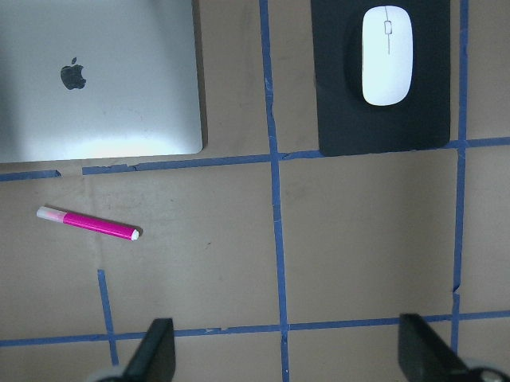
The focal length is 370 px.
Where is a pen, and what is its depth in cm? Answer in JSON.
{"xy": [88, 224], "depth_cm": 48.8}
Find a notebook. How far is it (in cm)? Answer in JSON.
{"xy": [96, 79], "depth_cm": 45.5}
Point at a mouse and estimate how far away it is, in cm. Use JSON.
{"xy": [388, 53], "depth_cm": 42.7}
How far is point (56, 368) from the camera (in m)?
0.541
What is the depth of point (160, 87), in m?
0.455
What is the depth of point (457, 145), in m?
0.470
